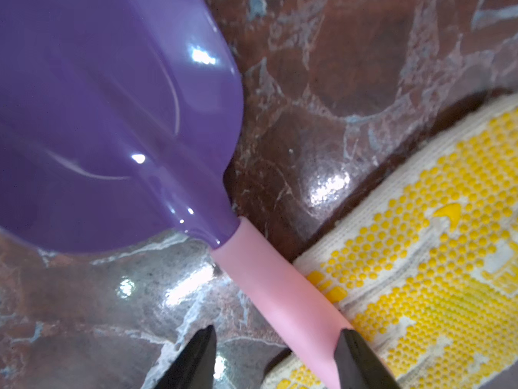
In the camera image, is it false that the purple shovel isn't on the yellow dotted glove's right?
no
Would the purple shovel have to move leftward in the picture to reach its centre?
no
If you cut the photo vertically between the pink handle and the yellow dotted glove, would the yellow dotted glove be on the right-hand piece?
yes
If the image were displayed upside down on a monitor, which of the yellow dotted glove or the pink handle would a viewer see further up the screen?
the pink handle
